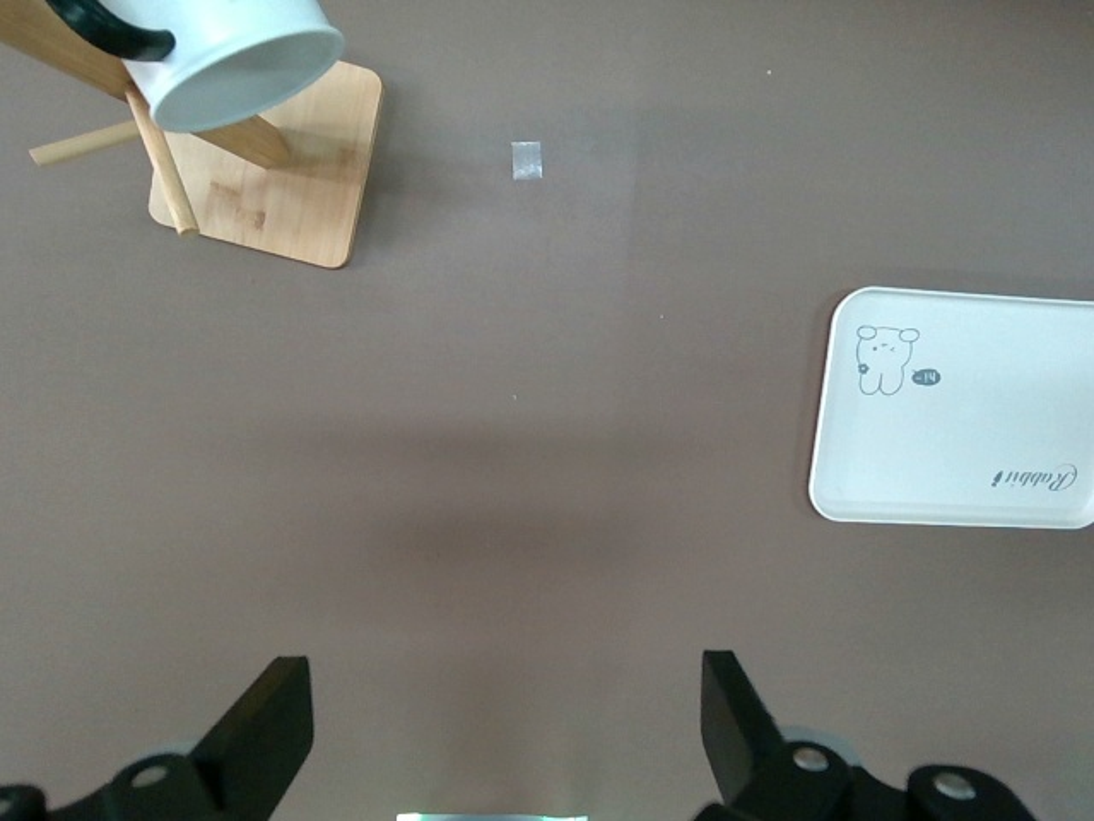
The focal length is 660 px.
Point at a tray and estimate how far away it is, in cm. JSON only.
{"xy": [954, 419], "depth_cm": 62.0}
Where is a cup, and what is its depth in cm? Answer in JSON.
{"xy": [223, 41], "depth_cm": 26.5}
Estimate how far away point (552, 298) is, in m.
0.57
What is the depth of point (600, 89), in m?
0.54
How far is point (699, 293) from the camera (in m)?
0.58
